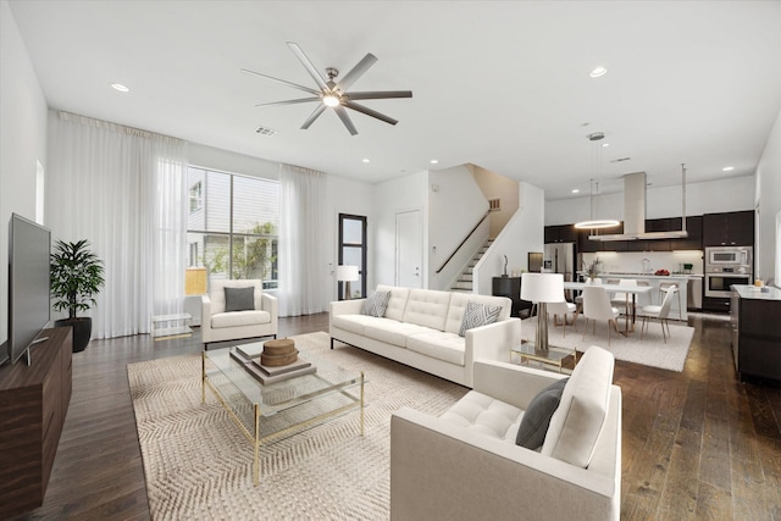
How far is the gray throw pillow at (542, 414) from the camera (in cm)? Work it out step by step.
Opposite edges: (561, 379), (532, 450)
Real size ≈ 29.6 cm
Apparent size = √((561 − 532)² + (450 − 379)²) = 77 px
Focal length ≈ 330 px
Depth = focal length × real size ÷ apparent size = 330 × 29.6 ÷ 77 = 126.9 cm
